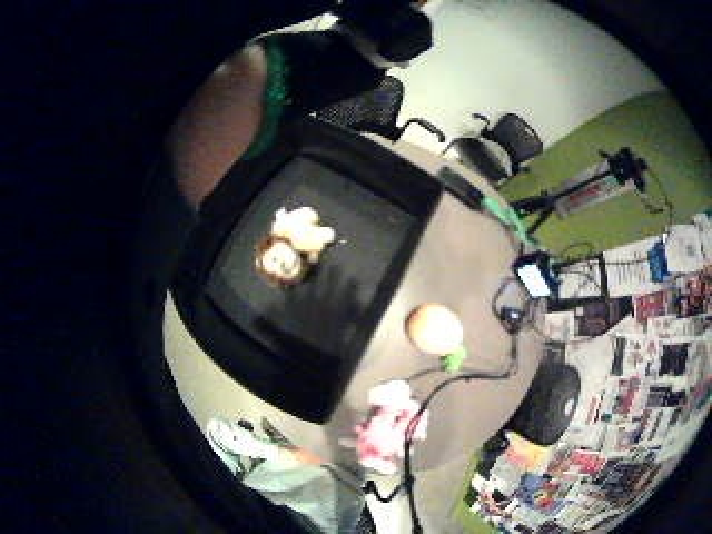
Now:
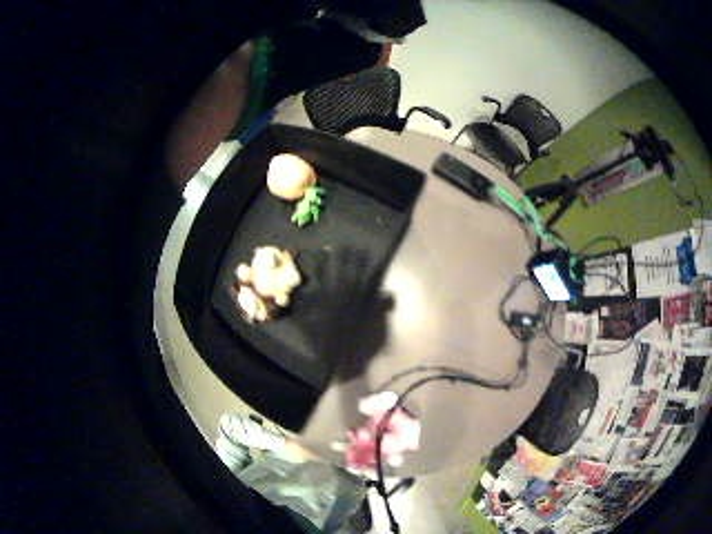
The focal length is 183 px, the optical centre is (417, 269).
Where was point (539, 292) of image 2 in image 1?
[523, 291]
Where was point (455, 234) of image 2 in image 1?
[453, 237]
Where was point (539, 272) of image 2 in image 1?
[523, 272]
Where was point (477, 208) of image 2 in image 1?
[470, 215]
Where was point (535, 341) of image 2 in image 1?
[522, 333]
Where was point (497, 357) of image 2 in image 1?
[492, 348]
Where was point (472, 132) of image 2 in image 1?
[460, 147]
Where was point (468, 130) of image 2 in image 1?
[456, 144]
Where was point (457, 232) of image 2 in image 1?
[455, 236]
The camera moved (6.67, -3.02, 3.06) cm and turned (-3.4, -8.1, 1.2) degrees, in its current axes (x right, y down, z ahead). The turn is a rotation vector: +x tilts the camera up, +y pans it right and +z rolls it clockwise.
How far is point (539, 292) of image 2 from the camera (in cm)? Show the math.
Same point in image 1: (523, 291)
Lens distortion: too large to triangulate
Estimated depth ≈ 42.5 cm
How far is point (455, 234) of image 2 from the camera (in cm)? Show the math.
Same point in image 1: (453, 237)
Lens distortion: small
With the camera's turn undone = (453, 237) rotated by (3.4, 8.1, -1.2) degrees = (481, 223)
Shift in x = 481 - 455 = 26 px
Pixels from centre = 481 - 417 = 64 px
Depth = (focal length * move right - pixels from centre * move ahead) / shift = (183 * 6.67 - 64 * 3.06) / 26 = (1220.61 - 195.84) / 26 = 1024.77 / 26 = 39.4 cm
